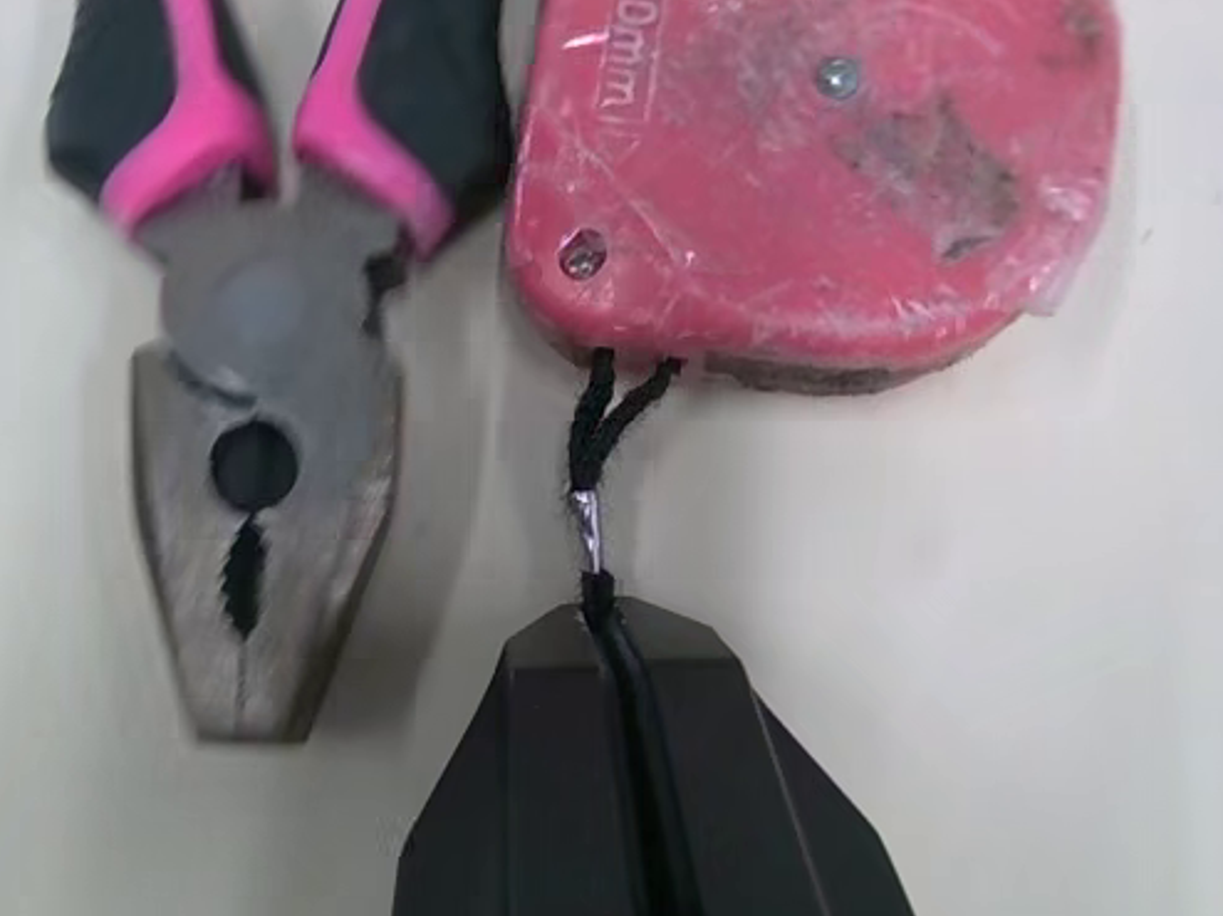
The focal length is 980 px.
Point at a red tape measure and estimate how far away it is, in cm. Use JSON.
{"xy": [815, 147], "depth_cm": 9.2}
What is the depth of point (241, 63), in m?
0.104
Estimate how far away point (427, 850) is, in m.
0.065
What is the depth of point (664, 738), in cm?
6.9
